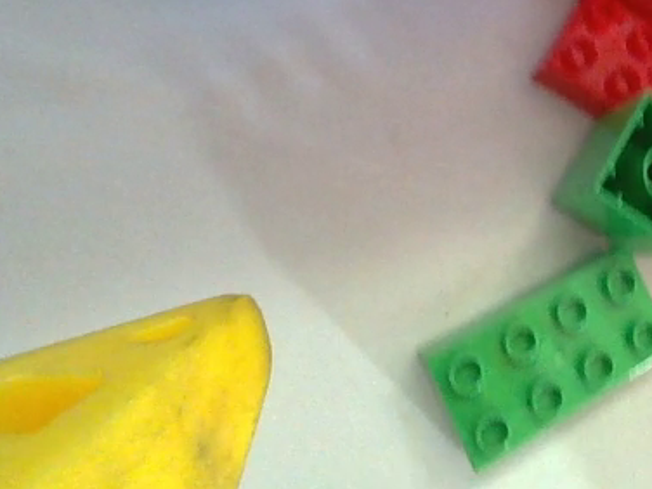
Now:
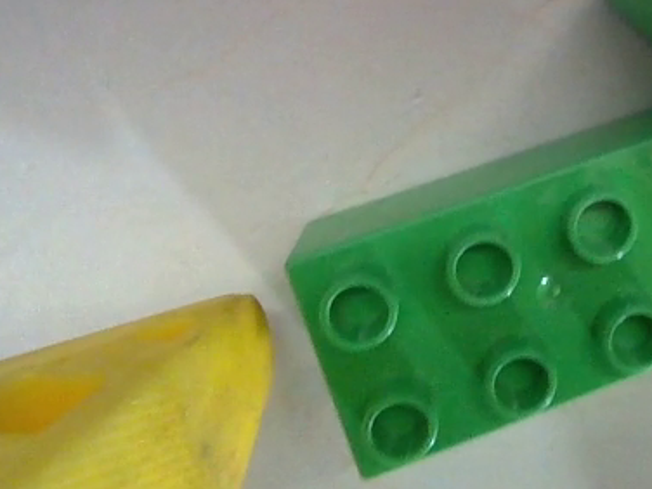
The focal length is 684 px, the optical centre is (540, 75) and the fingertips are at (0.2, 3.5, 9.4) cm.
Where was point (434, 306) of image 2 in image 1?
[501, 366]
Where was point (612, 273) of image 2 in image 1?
[582, 336]
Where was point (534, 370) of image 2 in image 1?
[553, 394]
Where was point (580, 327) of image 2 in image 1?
[572, 369]
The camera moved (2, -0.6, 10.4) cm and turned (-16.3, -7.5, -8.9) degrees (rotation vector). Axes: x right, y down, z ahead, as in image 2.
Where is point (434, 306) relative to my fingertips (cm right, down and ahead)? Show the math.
Same point in image 1: (501, 366)
Lens distortion: small
Corrected for the turn = (501, 366) rotated by (16.3, 7.5, 8.9) degrees = (564, 154)
Parallax in y = 154 - 306 = -152 px
Pixels from centre = 154 - 75 = 79 px
Depth = (focal length * move down - pixels from centre * move ahead) / parallax = (684 * (-0.6) - 79 * 10.4) / (-152) = (-410.4 - 821.6) / (-152) = -1232 / (-152) = 8.1 cm
Right of the camera = (x - centre x) * depth / focal length = (434 - 540) * 8.1 / 684 = -1.3 cm
Down from the camera = (y - centre y) * depth / focal length = (306 - 75) * 8.1 / 684 = 2.7 cm
Offset = (right, down, depth) - fingertips = (-1.3, 2.7, 8.1) - (0.2, 3.5, 9.4) = (-1.5, -0.8, -1.3) cm
Would the fingertips close on that exact spot? maybe
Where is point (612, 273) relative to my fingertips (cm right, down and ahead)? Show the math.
Same point in image 1: (582, 336)
Lens distortion: small
Corrected for the turn = (582, 336) rotated by (16.3, 7.5, 8.9) degrees = (643, 142)
Parallax in y = 142 - 273 = -131 px
Pixels from centre = 142 - 75 = 67 px
Depth = (focal length * move down - pixels from centre * move ahead) / parallax = (684 * (-0.6) - 67 * 10.4) / (-131) = (-410.4 - 696.8) / (-131) = -1107.2 / (-131) = 8.5 cm
Right of the camera = (x - centre x) * depth / focal length = (612 - 540) * 8.5 / 684 = 0.9 cm
Down from the camera = (y - centre y) * depth / focal length = (273 - 75) * 8.5 / 684 = 2.5 cm
Offset = (right, down, depth) - fingertips = (0.9, 2.5, 8.5) - (0.2, 3.5, 9.4) = (0.7, -1.0, -0.9) cm
Would the fingertips close on that exact spot? maybe
